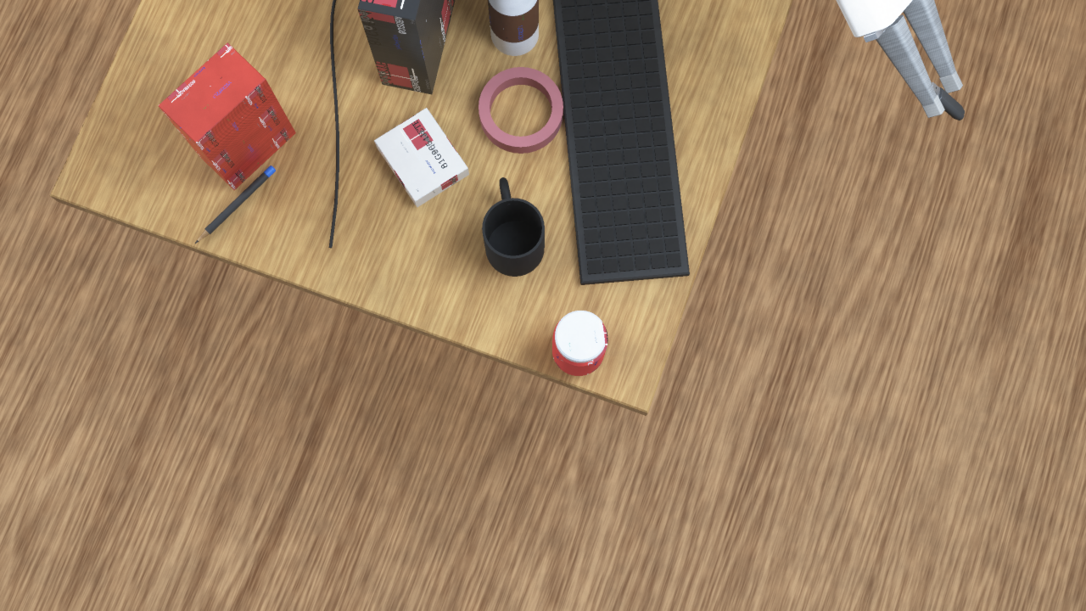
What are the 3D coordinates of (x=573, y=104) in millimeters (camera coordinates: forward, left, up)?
(1528, -37, 245)

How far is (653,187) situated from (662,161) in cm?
3.5

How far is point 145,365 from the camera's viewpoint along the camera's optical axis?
220.2cm

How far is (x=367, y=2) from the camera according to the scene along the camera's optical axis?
134.1 centimetres

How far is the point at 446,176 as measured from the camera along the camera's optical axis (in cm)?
149.8

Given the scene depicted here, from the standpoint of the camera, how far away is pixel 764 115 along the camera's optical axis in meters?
2.30

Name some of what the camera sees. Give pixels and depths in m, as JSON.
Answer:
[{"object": "mug", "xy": [513, 234], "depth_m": 1.507}]

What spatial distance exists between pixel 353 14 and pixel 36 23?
1.05 m

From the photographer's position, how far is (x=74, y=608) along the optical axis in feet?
6.94

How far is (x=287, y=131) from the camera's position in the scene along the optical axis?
4.961 ft

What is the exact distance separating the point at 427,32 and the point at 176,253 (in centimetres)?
99.7

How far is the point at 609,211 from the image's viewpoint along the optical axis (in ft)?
4.93

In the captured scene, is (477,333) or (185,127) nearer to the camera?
(185,127)

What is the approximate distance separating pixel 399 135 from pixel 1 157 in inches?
44.22

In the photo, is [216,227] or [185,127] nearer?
[185,127]

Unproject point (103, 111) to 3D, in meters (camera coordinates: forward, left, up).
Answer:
(1.543, 0.541, 0.239)

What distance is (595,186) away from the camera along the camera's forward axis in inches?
59.42

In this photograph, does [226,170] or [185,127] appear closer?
[185,127]
